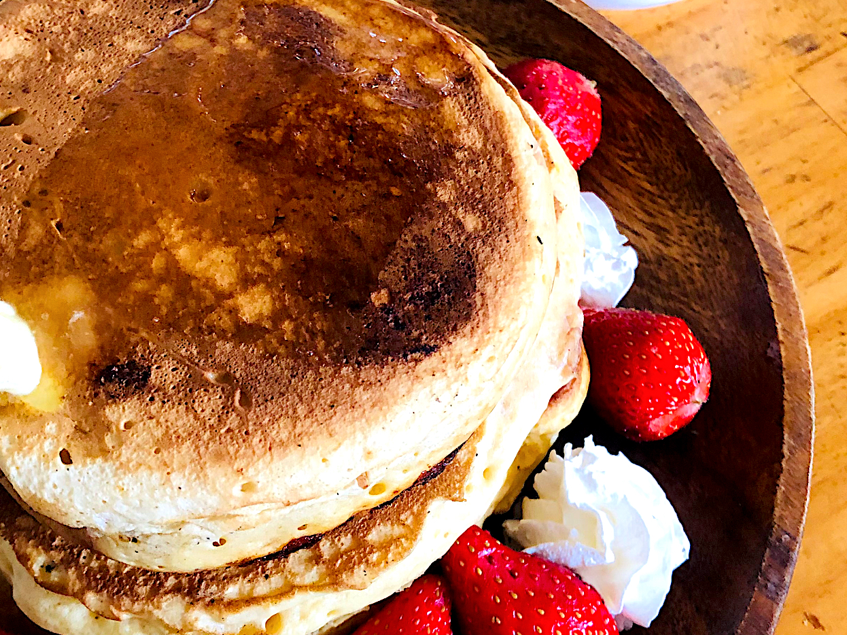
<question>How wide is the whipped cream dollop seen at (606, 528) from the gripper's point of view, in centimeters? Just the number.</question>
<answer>3.3</answer>
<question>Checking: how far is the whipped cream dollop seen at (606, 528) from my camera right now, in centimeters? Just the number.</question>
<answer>29.0</answer>
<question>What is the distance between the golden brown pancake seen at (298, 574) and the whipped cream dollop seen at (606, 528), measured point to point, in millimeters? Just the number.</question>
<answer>61</answer>
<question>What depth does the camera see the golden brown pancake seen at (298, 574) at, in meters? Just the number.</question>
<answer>0.269</answer>
